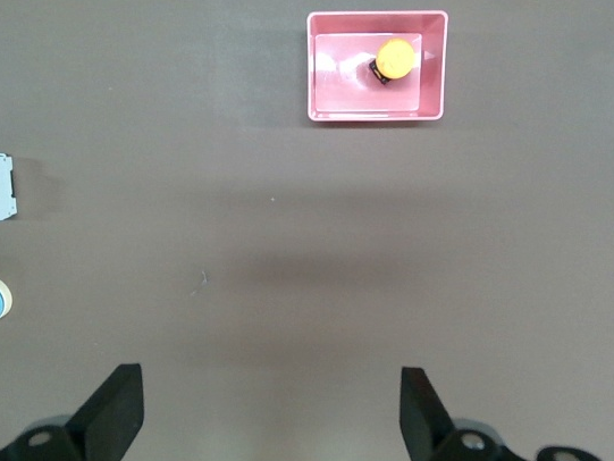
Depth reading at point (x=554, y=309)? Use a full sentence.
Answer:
From the look of it, point (x=554, y=309) is 23.5 in from the camera.
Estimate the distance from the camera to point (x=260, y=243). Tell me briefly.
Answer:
From the lens, point (x=260, y=243) is about 22.6 in away.
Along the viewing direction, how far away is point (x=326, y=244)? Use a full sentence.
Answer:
From the viewpoint of this photo, point (x=326, y=244) is 22.6 in away.
